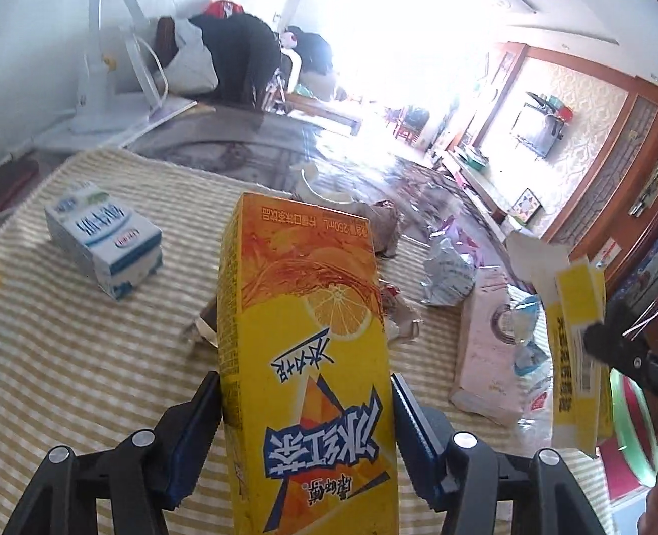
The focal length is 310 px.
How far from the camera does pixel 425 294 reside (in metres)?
0.320

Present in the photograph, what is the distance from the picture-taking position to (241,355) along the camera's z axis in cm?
8.5

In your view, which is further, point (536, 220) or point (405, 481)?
point (536, 220)

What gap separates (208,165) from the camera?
364 mm

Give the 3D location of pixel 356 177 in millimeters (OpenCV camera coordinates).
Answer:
(47, -152, 505)

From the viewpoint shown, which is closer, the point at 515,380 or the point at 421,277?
the point at 515,380

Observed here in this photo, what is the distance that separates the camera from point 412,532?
134 mm

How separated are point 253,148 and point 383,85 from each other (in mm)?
4889

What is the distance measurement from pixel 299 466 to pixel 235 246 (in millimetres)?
72

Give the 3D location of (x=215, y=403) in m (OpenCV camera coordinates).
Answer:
(-0.038, 0.045, 0.091)

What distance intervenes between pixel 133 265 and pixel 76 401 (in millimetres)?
98

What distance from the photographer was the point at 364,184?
49.4 centimetres

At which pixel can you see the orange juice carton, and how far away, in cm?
(305, 366), 9.1 cm

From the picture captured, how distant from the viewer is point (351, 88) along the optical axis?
451.8 centimetres

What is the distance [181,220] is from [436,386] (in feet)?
0.885

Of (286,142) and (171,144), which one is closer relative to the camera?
(171,144)

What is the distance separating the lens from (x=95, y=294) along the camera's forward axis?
17.5 cm

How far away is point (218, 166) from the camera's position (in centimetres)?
37.1
